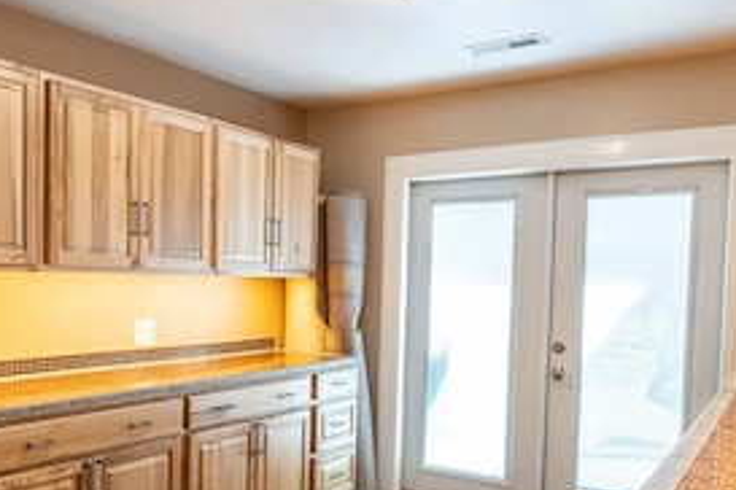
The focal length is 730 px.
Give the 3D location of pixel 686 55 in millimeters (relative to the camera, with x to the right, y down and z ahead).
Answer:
(1473, -864, 3600)

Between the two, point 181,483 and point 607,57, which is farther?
point 607,57

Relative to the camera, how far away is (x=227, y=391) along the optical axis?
3217 mm

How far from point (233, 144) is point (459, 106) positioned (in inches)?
53.1

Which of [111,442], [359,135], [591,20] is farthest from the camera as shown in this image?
[359,135]

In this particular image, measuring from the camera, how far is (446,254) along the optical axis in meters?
4.38

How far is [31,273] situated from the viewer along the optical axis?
9.72ft

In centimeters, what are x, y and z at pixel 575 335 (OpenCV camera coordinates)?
(110, 50, 394)

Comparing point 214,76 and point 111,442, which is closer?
point 111,442

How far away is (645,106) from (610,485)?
6.40 ft

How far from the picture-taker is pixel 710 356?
142 inches

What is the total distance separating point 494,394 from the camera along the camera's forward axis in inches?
165

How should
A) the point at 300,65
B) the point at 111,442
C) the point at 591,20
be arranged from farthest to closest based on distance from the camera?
the point at 300,65, the point at 591,20, the point at 111,442

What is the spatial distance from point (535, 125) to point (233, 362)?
2041 millimetres

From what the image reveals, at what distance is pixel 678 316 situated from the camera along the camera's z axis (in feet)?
12.1

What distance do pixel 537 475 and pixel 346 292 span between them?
1.49 meters

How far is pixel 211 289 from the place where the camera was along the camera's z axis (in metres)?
4.03

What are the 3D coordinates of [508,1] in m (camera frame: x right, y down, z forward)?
(0.53, -0.92, 2.96)

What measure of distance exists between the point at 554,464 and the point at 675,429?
2.15ft

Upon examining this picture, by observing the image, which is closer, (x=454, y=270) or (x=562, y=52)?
(x=562, y=52)

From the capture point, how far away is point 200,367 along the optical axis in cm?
356

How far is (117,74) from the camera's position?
3.50m

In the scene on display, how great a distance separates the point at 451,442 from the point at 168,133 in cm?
242
